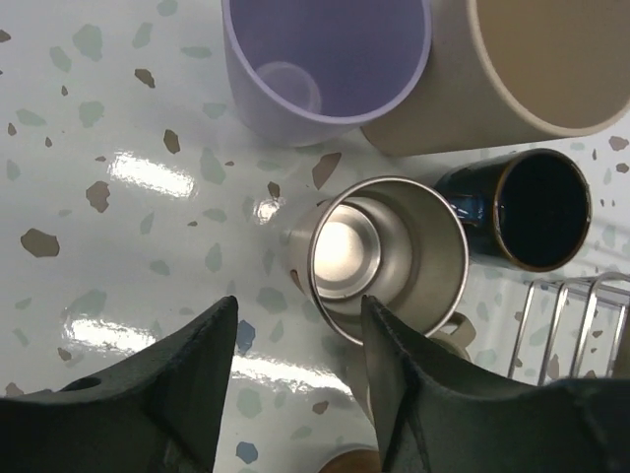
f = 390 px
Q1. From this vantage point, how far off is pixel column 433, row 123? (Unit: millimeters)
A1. 175

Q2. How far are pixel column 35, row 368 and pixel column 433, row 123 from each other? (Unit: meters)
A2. 0.24

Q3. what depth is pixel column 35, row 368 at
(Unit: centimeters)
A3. 21

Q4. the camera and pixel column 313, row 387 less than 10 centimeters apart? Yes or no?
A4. No.

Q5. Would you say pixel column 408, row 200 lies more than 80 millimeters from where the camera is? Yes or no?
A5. Yes.

